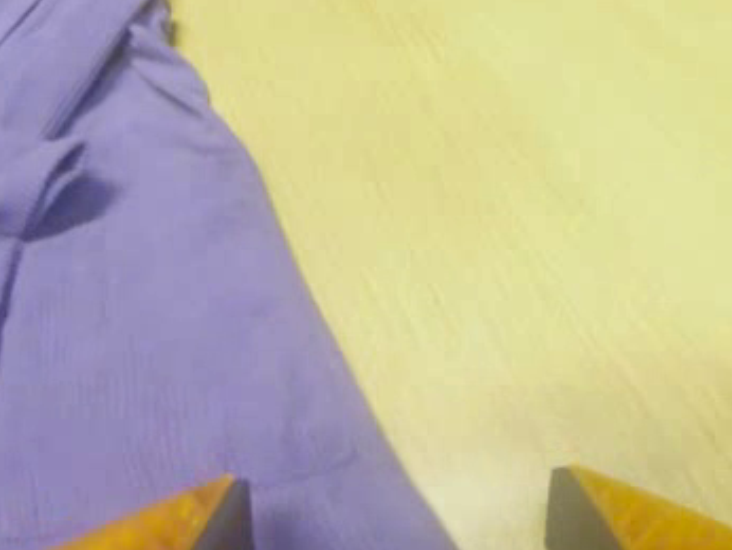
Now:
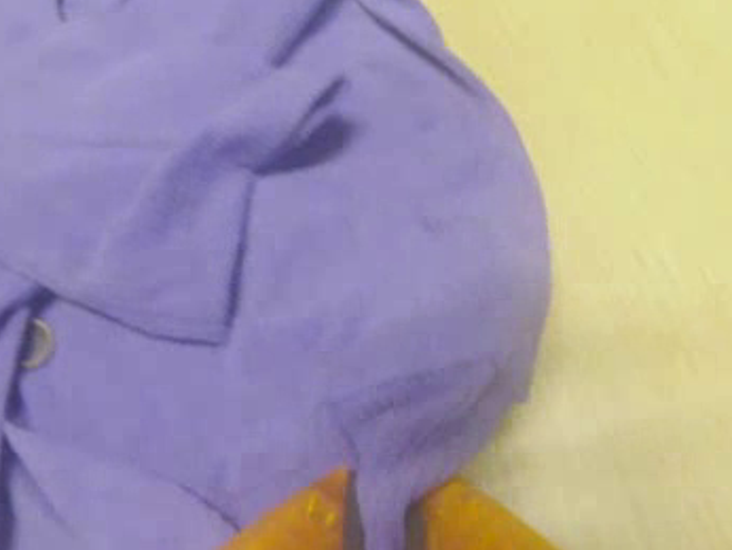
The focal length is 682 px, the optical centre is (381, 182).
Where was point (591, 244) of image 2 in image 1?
[330, 283]
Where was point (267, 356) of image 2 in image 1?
[23, 410]
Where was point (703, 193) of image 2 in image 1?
[459, 218]
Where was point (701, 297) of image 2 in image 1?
[448, 329]
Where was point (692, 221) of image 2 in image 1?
[444, 248]
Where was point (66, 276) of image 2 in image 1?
out of view
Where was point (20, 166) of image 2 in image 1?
out of view
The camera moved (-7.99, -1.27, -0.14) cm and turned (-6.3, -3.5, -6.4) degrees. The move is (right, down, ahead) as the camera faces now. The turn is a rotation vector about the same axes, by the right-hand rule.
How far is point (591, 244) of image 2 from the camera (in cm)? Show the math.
Same point in image 1: (330, 283)
Lens distortion: too large to triangulate
Depth: about 23.2 cm
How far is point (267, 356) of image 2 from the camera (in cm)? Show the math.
Same point in image 1: (23, 410)
Lens distortion: too large to triangulate
Depth: about 21.4 cm
